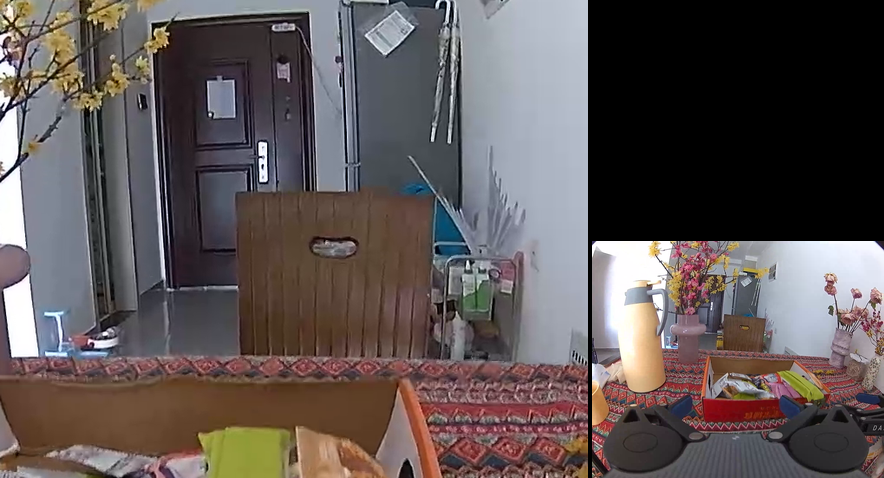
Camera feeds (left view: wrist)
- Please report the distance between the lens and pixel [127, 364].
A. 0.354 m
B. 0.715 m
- B
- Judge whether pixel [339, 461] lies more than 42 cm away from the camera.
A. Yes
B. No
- B
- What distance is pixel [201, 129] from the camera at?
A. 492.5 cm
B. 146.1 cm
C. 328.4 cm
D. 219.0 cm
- A
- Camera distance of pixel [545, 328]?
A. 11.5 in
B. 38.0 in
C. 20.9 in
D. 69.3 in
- D
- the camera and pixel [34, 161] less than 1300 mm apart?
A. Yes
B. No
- B
